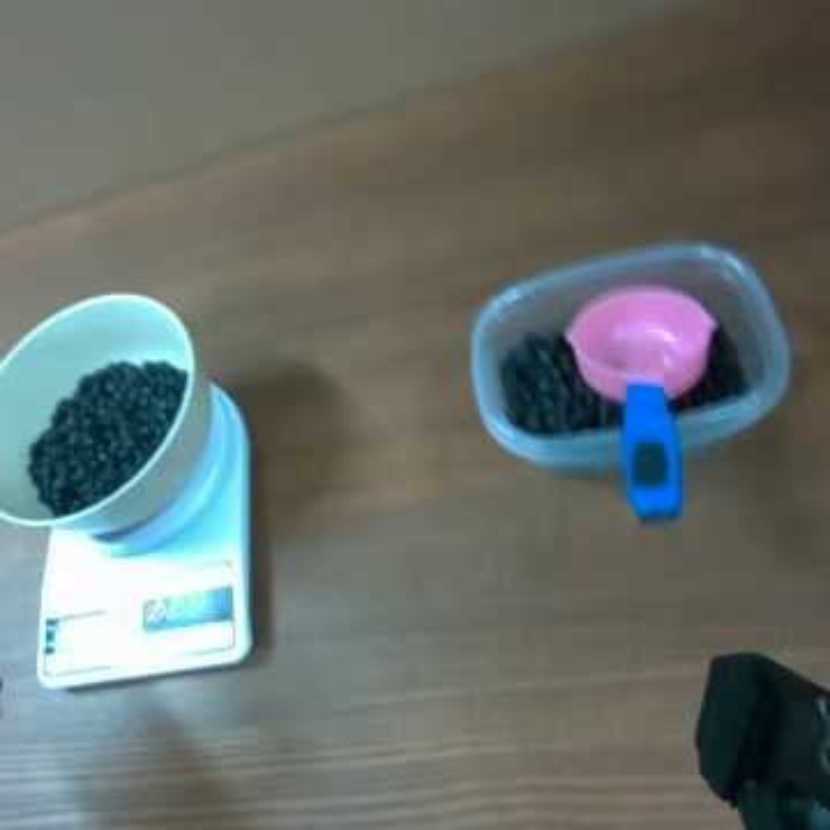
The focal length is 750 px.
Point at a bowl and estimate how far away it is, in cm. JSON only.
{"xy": [121, 326], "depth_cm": 52.9}
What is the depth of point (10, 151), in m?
0.696
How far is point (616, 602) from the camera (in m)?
0.415
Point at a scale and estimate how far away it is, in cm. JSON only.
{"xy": [146, 586], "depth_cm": 49.0}
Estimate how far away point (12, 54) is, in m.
0.614
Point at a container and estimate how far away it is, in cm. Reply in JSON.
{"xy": [699, 268], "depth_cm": 42.4}
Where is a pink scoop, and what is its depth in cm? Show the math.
Pixel: (642, 326)
Opposite edges: (573, 346), (709, 339)
Span in pixels = √((709 − 573)² + (346 − 339)²) = 136 px
Physical span ≈ 7.3 cm
Distance from the camera = focal length × physical span ÷ span in pixels = 750 × 7.3 ÷ 136 = 40.3 cm
